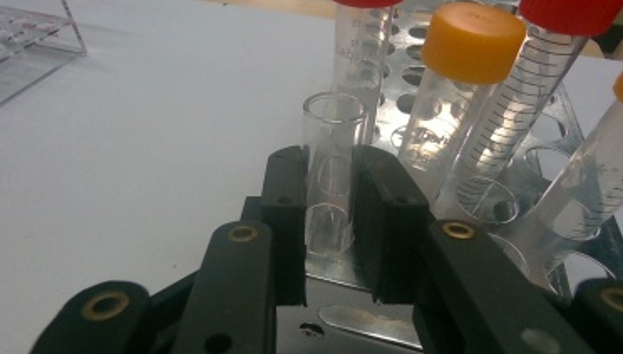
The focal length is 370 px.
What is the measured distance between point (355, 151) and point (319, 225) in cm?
2.1

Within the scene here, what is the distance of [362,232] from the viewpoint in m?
0.091

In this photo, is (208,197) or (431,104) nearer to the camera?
(431,104)

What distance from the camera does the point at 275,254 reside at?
78 millimetres

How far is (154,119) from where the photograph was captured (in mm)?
260

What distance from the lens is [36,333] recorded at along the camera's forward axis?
15.4cm

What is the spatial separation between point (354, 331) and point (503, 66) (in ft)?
0.280

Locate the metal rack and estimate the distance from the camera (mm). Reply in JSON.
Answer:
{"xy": [350, 321], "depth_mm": 113}

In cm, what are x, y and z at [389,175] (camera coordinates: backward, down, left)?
(-8.7, 0.0, -1.8)

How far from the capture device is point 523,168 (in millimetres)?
127

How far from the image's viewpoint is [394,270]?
80 mm

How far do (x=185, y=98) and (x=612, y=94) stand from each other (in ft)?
1.125

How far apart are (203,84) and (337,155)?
0.239 meters

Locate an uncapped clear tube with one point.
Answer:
(332,148)

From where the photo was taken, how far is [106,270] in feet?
0.579

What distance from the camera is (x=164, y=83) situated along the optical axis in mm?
293

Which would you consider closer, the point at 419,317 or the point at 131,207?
the point at 419,317

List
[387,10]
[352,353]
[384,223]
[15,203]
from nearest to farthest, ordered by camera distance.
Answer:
[384,223]
[387,10]
[352,353]
[15,203]

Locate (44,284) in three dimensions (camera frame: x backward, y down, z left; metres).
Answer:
(-0.170, 0.052, 0.129)
